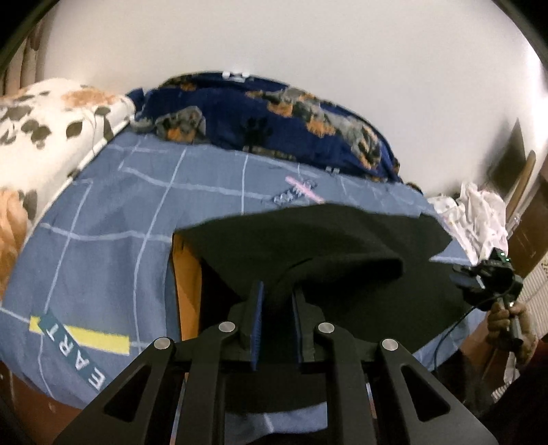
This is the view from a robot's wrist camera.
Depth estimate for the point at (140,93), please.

about 39.7 cm

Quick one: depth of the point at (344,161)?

about 50.5 cm

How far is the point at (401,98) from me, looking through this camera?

about 55.5 cm

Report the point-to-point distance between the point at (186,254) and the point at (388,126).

about 79.9 cm

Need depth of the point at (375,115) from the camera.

about 60.3 cm

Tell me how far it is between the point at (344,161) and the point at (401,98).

about 42.3 cm

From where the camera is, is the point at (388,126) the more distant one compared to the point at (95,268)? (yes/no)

yes

